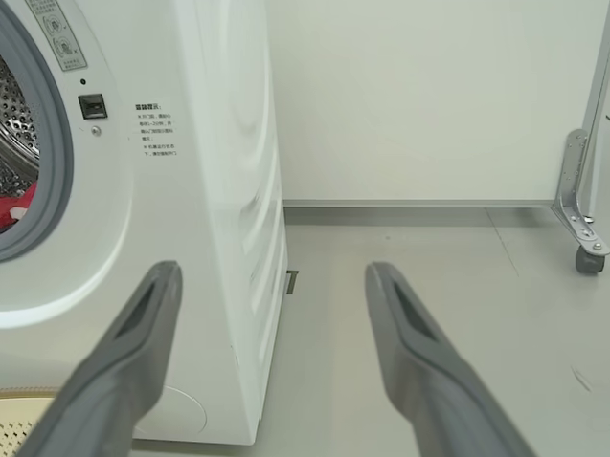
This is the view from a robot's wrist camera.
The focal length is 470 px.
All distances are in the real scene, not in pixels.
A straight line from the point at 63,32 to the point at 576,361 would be 31 in long.
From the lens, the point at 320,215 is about 48 in away.
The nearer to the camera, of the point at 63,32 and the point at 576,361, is the point at 63,32.
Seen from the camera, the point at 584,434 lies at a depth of 25 in.
